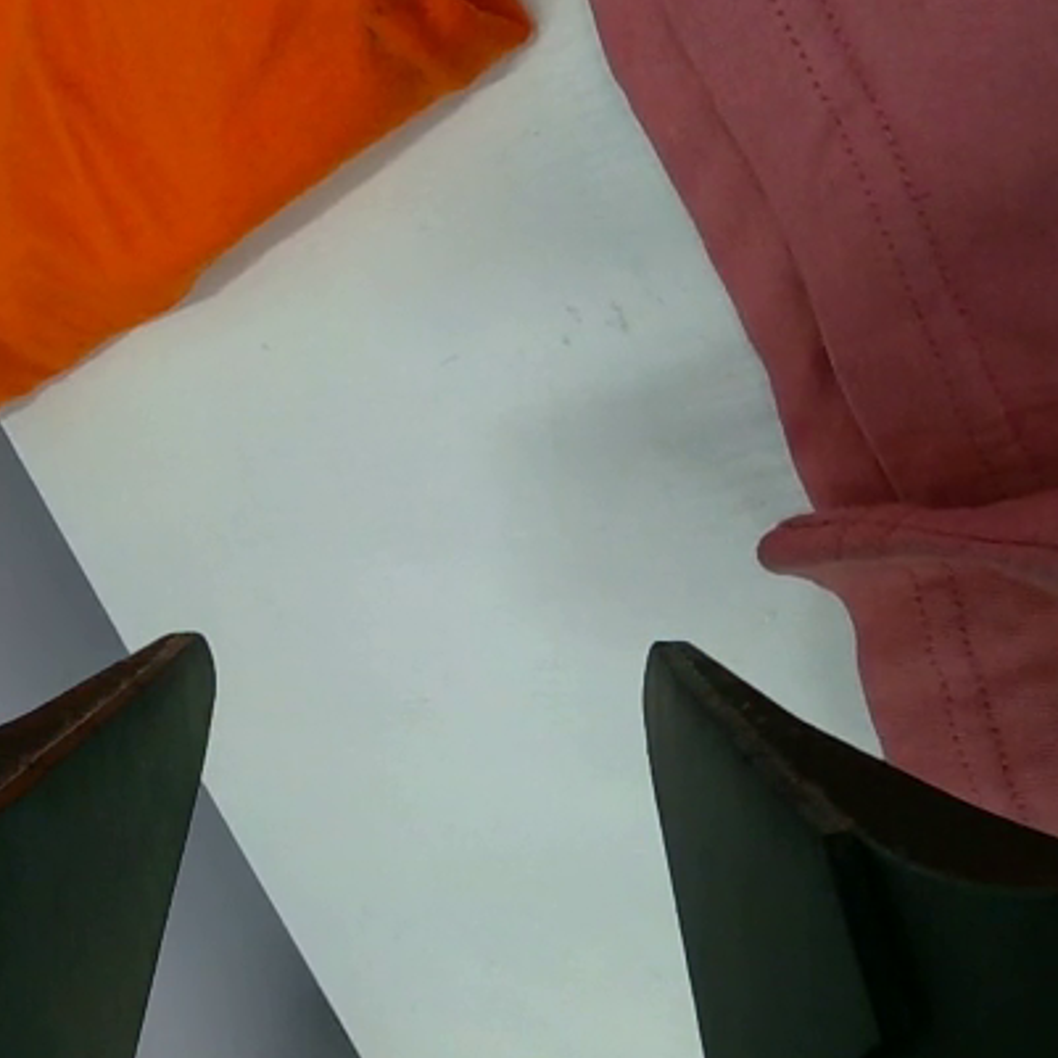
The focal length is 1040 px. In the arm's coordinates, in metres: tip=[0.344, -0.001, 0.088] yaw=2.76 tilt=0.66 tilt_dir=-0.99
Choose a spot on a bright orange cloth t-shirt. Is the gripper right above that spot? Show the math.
Bright orange cloth t-shirt: at (14, 106)
Going straight down, the gripper lands at: (645, 464)
Gap right in the image ≈ -0.145 m
Gap up in the image ≈ 0.059 m
Image right, in the arm's axes = (cos(yaw), sin(yaw)) = (cos(2.76), sin(2.76)) = (-0.928, 0.372)
Image up, in the arm's axes = (-sin(yaw), cos(yaw)) = (-0.372, -0.928)
Move = gap right * image right + gap up * image up = -0.145 * (-0.928, 0.372) + 0.059 * (-0.372, -0.928) = (0.113, -0.109) m
Target = tip + move = (0.344, -0.001) + (0.113, -0.109) = (0.457, -0.110) m
Length of the move = sqrt(0.113^2 + (-0.109)^2) = 0.157 m
Lined up (within 0.02 m)? 0.157 >= 0.02, so no
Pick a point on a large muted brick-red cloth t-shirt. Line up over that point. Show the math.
Large muted brick-red cloth t-shirt: at (988, 141)
Going straight down, the gripper lands at: (645, 464)
Gap right in the image ≈ 0.050 m
Gap up in the image ≈ 0.067 m
Image right, in the arm's axes = (cos(yaw), sin(yaw)) = (cos(2.76), sin(2.76)) = (-0.928, 0.372)
Image up, in the arm's axes = (-sin(yaw), cos(yaw)) = (-0.372, -0.928)
Move = gap right * image right + gap up * image up = 0.050 * (-0.928, 0.372) + 0.067 * (-0.372, -0.928) = (-0.071, -0.044) m
Target = tip + move = (0.344, -0.001) + (-0.071, -0.044) = (0.273, -0.045) m
Length of the move = sqrt((-0.071)^2 + (-0.044)^2) = 0.084 m
Lined up before the move (within 0.02 m)? 0.084 >= 0.02, so no
